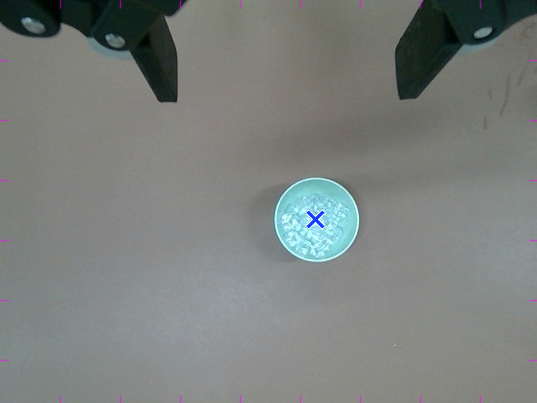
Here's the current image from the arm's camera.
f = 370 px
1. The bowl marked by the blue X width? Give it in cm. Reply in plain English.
Roughly 13.7 cm.
